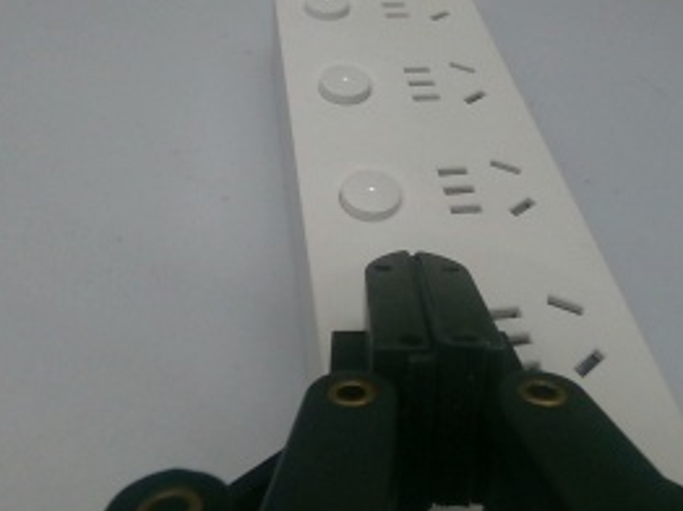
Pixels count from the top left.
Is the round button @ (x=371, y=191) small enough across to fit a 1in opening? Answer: yes
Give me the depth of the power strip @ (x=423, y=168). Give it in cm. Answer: 14.4cm
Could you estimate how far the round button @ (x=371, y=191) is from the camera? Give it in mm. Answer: 135mm
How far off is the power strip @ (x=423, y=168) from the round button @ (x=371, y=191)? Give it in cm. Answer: 1.8cm
